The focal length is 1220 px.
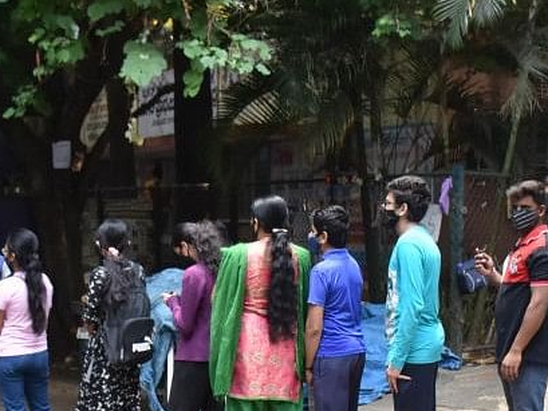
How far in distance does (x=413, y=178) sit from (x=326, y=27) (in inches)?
236

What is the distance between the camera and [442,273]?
40.0ft

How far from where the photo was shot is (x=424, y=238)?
21.0 ft

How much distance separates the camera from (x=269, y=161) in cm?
1792

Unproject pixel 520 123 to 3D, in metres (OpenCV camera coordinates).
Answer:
(2.70, -0.89, 13.33)

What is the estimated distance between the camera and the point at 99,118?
19.6 m

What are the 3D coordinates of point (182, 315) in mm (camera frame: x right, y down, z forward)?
(-522, 631, 6956)

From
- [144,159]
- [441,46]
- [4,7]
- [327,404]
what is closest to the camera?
[327,404]

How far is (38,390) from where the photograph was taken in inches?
292

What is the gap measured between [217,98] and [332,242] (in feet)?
24.9

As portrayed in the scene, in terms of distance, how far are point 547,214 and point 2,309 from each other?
333 centimetres

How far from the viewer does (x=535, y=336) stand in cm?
653

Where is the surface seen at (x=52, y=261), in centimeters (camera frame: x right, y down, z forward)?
(-226, 58, 1245)

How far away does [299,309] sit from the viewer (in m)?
6.62

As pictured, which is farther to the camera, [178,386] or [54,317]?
[54,317]

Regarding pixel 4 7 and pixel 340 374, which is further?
pixel 4 7

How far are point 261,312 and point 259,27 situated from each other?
6.12 meters

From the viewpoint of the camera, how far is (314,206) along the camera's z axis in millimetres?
12618

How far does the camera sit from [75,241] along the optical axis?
500 inches

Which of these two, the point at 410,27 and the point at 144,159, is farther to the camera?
the point at 144,159

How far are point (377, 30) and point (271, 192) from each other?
3.30m

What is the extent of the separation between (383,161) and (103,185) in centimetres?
436

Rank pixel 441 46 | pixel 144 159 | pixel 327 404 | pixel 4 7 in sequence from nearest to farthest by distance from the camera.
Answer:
1. pixel 327 404
2. pixel 4 7
3. pixel 441 46
4. pixel 144 159
